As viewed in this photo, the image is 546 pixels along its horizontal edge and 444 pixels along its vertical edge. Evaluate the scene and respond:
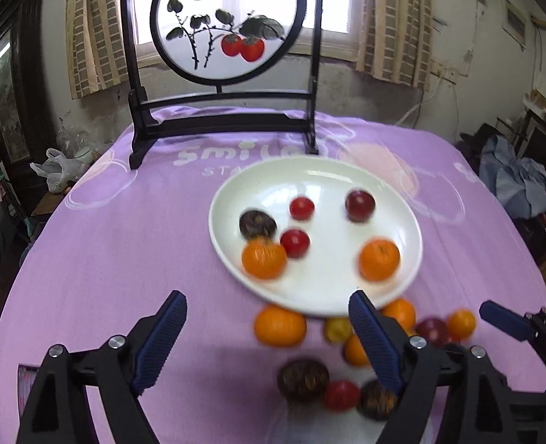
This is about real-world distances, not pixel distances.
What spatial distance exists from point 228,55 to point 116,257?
355 mm

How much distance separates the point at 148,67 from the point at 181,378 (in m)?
1.160

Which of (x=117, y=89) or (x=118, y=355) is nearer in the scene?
(x=118, y=355)

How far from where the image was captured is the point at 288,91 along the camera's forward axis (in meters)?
0.378

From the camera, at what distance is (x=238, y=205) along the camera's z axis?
30.1 centimetres

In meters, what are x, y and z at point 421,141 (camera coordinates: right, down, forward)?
(0.371, -0.204, 0.483)

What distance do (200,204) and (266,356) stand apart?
0.214m

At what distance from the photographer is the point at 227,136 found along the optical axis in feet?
1.505

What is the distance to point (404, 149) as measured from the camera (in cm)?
44.0

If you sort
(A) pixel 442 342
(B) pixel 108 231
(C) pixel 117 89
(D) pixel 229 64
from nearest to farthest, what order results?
(A) pixel 442 342 < (B) pixel 108 231 < (D) pixel 229 64 < (C) pixel 117 89

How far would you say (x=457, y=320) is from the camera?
0.174 m

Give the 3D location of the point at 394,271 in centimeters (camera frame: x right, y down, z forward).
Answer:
(12.7, 5.1, 22.0)

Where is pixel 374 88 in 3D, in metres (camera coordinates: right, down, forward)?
(0.468, -0.614, 0.888)

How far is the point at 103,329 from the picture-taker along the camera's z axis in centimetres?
18.0

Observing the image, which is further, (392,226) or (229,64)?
(229,64)

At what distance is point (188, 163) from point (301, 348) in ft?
1.100

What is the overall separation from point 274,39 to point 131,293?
1.299ft

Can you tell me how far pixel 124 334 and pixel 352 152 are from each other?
1.490ft

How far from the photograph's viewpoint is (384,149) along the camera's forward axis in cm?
43.1

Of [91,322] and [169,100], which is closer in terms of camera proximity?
[91,322]

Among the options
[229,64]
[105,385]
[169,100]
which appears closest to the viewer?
[105,385]

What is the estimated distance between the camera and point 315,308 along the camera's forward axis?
180 mm

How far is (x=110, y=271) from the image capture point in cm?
22.9
